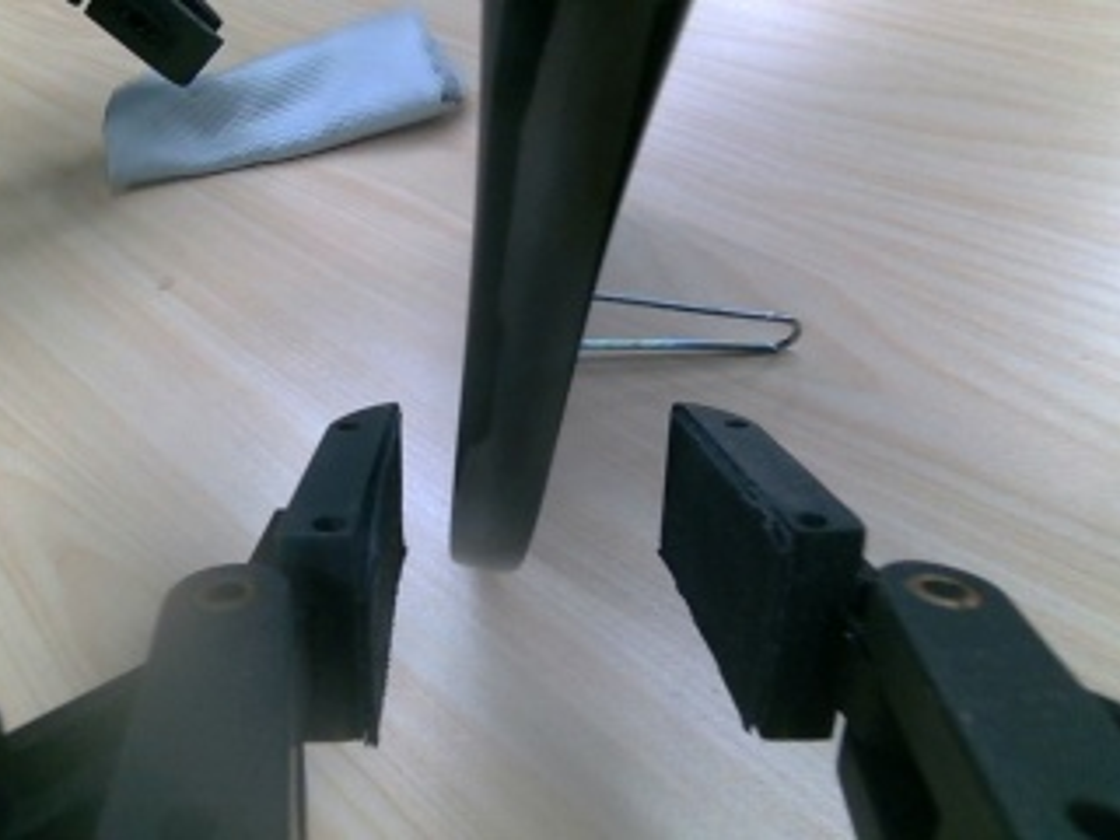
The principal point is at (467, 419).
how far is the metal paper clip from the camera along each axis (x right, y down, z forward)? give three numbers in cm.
[9.0, -2.8, 21.7]
